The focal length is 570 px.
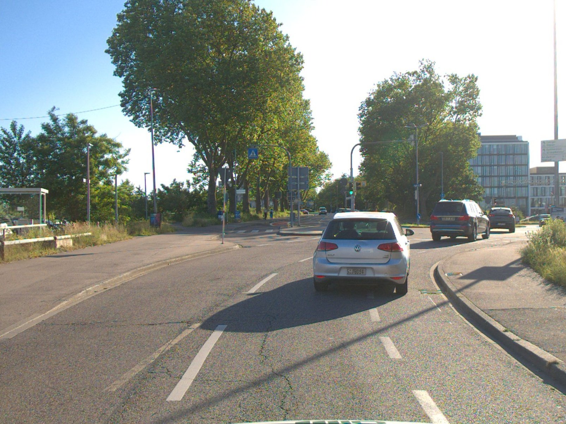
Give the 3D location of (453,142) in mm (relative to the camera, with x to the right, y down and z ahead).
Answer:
(22635, -8765, 74868)

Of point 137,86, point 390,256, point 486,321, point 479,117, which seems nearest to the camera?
point 486,321

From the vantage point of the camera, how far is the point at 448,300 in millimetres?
9670

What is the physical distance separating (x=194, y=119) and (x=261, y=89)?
700 centimetres

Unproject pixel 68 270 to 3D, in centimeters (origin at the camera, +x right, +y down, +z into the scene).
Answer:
(-533, 138, 1449)

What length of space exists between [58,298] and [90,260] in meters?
6.69

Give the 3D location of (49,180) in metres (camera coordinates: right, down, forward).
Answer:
(-12.52, -1.61, 31.33)

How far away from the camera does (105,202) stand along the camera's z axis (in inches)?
1429

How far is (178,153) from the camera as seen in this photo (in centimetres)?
7313

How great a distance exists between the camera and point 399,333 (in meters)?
7.09

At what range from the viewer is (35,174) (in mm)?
31310

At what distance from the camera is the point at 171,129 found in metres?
61.9

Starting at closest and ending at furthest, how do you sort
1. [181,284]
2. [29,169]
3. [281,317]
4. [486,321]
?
[486,321] < [281,317] < [181,284] < [29,169]

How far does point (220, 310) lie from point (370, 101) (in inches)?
2666

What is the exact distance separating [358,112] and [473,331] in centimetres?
7056

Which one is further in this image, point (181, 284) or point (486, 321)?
point (181, 284)

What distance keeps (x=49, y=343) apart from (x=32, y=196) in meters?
26.8

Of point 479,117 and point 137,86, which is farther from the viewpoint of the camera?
point 479,117

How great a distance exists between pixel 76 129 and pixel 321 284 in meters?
27.1

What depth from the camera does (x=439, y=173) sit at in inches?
3024

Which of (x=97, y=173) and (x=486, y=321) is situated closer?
(x=486, y=321)

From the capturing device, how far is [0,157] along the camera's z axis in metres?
30.9

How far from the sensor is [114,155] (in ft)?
113
